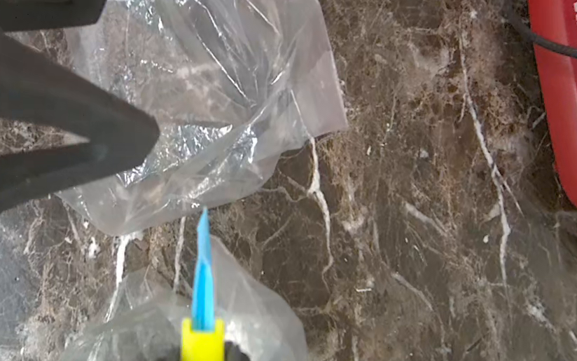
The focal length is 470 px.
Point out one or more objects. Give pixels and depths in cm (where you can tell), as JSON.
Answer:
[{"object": "blue zip strip", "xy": [202, 270]}, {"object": "yellow slider", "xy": [200, 354], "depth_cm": 8.5}]

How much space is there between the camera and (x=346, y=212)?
403 millimetres

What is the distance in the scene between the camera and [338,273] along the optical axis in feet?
1.300

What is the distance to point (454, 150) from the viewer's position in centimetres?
44.3

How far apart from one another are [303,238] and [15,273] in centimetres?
21.5

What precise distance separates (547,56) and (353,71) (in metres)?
0.174

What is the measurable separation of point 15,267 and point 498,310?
38.2 centimetres

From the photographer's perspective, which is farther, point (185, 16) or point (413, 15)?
point (413, 15)

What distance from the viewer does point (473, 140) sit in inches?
17.73

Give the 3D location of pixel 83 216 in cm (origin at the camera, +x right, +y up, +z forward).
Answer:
(-14.8, -2.4, 32.4)

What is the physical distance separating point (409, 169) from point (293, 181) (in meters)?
0.104

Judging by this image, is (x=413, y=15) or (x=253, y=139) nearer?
(x=253, y=139)

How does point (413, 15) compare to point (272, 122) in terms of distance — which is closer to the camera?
point (272, 122)

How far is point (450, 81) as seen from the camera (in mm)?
448

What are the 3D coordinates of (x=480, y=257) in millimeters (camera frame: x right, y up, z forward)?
(154, -55, 443)

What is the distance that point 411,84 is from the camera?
434mm

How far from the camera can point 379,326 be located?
405mm

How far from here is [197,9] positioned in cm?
28.5
